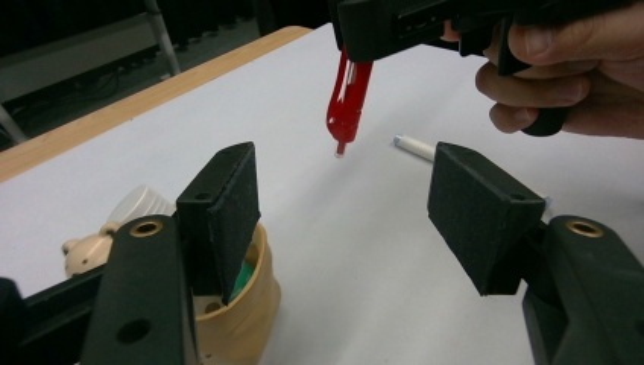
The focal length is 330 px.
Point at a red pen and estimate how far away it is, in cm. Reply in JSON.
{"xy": [342, 111], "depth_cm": 15.4}
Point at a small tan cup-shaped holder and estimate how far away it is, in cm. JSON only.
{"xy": [233, 326], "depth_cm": 15.0}
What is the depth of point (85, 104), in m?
1.720
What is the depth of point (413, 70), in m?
0.462
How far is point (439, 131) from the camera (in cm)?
35.5
